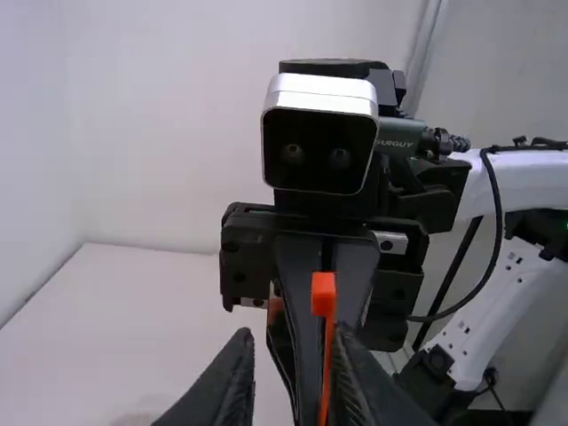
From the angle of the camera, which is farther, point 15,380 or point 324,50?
point 324,50

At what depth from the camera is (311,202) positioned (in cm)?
17.5

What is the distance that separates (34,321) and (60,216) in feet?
0.907

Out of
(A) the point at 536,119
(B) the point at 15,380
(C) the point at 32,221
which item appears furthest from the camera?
(A) the point at 536,119

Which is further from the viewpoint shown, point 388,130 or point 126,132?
point 126,132

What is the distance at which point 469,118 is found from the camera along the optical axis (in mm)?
860

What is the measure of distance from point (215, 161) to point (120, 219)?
31.2 centimetres

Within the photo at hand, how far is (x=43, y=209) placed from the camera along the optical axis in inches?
29.97

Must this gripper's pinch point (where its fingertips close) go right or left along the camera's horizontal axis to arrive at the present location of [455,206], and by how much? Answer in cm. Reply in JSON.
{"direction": "right", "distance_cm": 12.5}

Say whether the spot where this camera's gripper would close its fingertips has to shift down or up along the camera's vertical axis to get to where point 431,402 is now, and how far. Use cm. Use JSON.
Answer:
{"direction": "down", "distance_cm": 19.7}

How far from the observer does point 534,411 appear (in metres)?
1.382

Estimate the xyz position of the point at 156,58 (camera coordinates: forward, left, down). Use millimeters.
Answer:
(786, 309, -362)

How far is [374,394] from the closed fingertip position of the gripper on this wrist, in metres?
0.039

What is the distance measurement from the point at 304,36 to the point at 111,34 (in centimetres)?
43.1

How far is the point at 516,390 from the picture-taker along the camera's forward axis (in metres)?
1.334

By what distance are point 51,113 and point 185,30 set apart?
0.349 metres

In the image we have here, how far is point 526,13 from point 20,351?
1.222m

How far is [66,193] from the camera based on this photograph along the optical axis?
85.2 centimetres

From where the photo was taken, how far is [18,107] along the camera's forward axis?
2.149 feet

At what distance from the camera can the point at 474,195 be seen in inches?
11.73

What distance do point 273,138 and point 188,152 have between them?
2.623 feet

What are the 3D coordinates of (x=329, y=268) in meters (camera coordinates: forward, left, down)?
(0.144, -0.016, 0.022)

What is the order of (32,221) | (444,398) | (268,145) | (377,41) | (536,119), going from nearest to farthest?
(268,145), (444,398), (32,221), (377,41), (536,119)

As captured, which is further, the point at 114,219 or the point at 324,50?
the point at 114,219

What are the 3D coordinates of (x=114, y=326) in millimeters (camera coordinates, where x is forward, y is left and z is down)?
(685, 354, 219)

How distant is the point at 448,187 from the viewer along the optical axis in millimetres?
270

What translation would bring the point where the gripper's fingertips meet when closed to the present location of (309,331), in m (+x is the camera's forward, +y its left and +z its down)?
(0.028, -0.006, 0.006)
